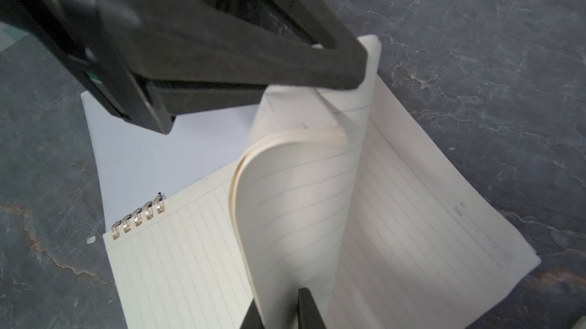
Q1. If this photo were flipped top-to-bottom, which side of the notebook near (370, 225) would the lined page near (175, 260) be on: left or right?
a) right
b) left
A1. b

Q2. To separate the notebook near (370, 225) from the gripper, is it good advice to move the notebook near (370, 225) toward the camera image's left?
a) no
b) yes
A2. a

